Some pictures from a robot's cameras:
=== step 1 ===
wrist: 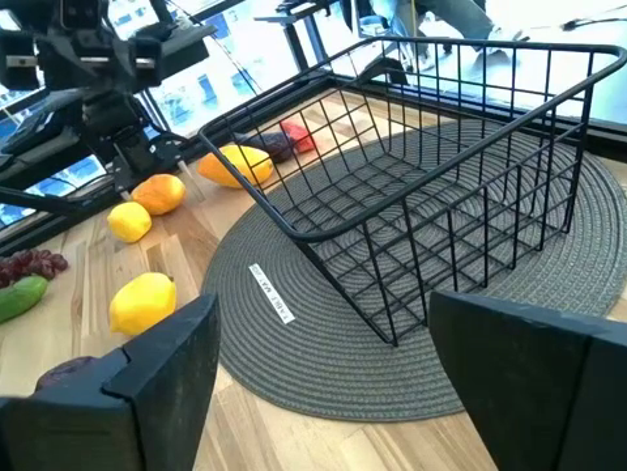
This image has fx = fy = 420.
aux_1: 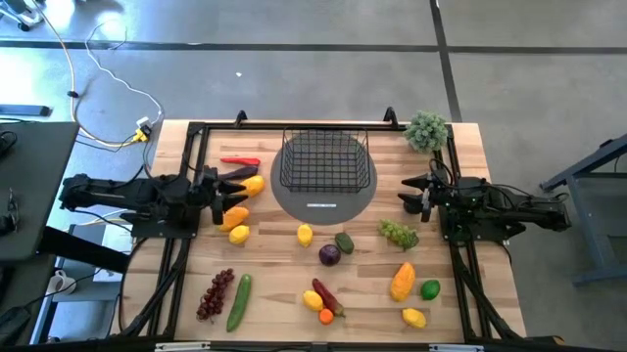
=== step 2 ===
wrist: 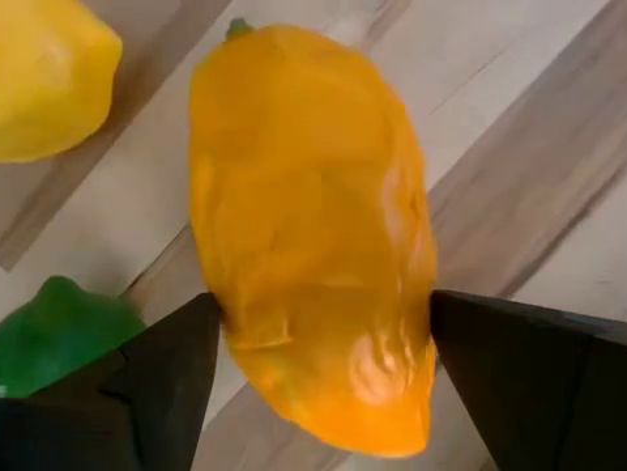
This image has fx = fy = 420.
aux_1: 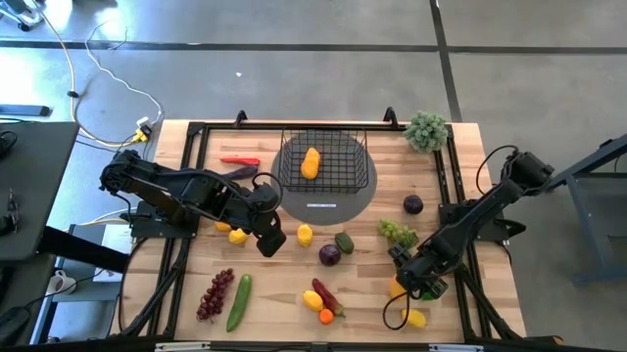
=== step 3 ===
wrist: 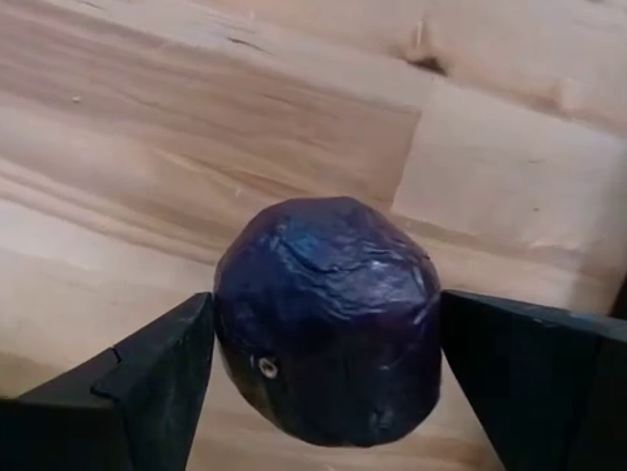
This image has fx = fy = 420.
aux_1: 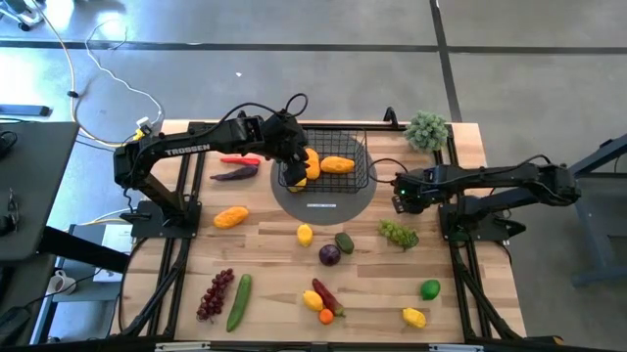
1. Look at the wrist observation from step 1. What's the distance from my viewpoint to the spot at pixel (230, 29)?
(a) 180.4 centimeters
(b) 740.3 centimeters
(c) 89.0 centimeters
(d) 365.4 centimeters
(d) 365.4 centimeters
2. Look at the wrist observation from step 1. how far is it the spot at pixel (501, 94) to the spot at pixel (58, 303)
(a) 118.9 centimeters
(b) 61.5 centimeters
(b) 61.5 centimeters
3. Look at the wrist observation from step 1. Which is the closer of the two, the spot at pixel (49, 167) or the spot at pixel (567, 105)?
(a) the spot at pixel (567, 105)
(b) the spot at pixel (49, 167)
(a) the spot at pixel (567, 105)
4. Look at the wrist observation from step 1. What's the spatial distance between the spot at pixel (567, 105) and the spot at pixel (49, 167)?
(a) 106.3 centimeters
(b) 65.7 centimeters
(a) 106.3 centimeters
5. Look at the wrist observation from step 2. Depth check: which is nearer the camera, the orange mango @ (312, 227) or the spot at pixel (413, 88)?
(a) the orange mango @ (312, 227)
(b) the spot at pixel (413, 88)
(a) the orange mango @ (312, 227)
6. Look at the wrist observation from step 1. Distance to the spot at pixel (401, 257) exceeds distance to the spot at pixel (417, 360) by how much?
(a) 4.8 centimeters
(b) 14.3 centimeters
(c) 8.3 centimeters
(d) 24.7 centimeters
(c) 8.3 centimeters
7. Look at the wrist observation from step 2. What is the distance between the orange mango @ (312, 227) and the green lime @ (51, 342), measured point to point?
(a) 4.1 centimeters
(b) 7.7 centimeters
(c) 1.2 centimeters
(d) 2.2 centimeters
(b) 7.7 centimeters
